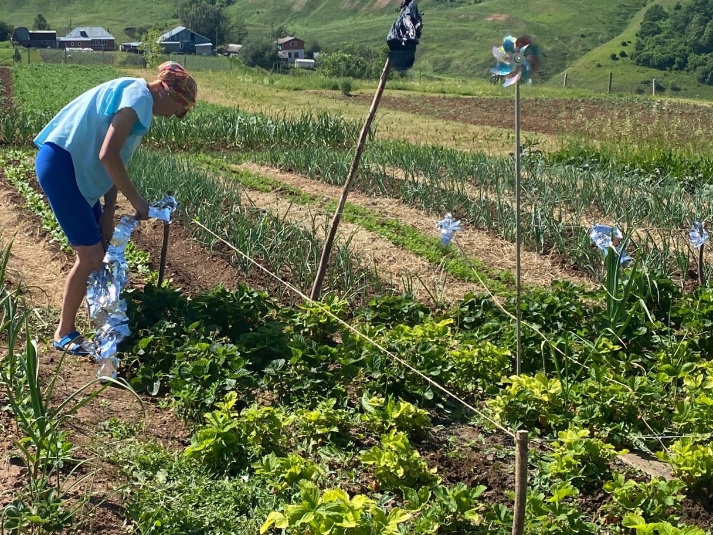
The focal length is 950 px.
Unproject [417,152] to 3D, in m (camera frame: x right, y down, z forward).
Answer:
(0.84, -1.64, 13.61)

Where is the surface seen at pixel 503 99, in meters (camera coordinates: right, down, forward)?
(5.14, -6.02, 34.39)

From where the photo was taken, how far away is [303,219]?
955 cm

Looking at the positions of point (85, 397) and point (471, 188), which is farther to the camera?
point (471, 188)

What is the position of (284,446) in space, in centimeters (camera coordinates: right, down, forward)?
(-31, 75, 401)

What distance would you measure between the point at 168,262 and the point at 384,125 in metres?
16.3

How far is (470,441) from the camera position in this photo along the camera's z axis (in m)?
4.42

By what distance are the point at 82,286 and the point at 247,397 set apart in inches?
43.2

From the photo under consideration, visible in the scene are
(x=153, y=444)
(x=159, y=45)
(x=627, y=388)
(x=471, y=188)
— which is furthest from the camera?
(x=159, y=45)

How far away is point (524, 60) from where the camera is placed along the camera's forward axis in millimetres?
4574

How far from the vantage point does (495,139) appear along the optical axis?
2066 cm

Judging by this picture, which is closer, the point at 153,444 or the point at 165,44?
the point at 153,444

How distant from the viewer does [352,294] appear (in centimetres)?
619

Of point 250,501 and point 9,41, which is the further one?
point 9,41

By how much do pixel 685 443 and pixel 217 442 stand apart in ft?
6.05

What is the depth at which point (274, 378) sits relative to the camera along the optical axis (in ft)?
15.1

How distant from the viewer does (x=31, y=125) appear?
16.6m

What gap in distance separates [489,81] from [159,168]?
41.6m

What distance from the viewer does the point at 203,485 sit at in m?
3.58

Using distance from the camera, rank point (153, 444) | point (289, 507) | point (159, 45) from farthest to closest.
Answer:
point (159, 45), point (153, 444), point (289, 507)

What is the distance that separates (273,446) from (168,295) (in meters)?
1.75

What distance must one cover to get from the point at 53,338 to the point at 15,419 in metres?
1.28

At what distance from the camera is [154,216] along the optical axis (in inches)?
199
